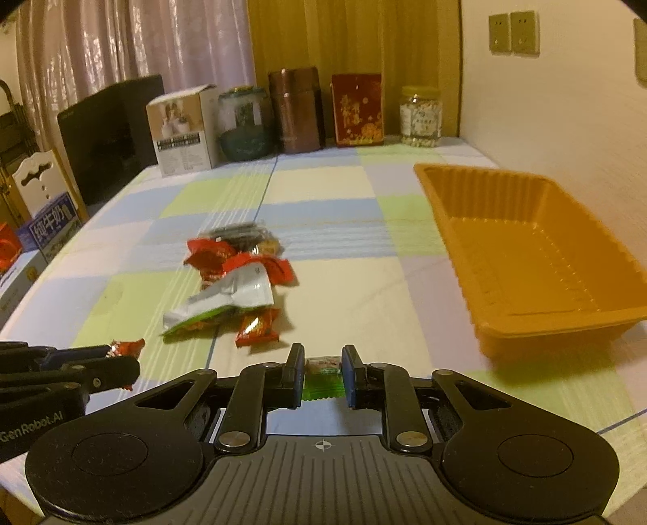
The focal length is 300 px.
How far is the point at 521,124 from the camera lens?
41.2 cm

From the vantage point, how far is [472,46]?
47.7cm

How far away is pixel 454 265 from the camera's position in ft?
0.64

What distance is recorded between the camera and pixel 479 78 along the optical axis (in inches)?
19.72

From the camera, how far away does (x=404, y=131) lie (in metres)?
0.61

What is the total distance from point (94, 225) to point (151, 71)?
1312 mm

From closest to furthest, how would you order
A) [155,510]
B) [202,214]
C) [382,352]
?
[155,510] < [382,352] < [202,214]

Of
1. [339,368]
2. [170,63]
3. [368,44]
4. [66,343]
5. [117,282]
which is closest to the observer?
[339,368]

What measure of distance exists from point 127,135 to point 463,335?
3.170 ft

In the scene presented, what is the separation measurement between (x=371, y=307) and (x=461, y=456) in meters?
0.21

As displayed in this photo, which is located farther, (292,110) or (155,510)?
(292,110)

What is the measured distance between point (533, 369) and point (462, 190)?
0.24 meters

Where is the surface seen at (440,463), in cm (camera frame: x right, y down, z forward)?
(2.4, 3.7, 4.9)

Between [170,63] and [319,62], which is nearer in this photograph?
[319,62]

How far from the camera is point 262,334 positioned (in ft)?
0.74

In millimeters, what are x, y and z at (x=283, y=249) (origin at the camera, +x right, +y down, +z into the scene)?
(-43, -35, 340)

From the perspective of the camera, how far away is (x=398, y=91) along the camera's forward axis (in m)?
0.61

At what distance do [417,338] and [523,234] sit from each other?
0.23 m

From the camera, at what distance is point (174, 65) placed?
3.779 feet

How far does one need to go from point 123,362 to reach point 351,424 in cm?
14.4

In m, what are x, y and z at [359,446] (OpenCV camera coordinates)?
(0.008, 0.034, 0.056)

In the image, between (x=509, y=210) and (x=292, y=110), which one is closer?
(x=509, y=210)

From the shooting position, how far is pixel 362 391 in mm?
90
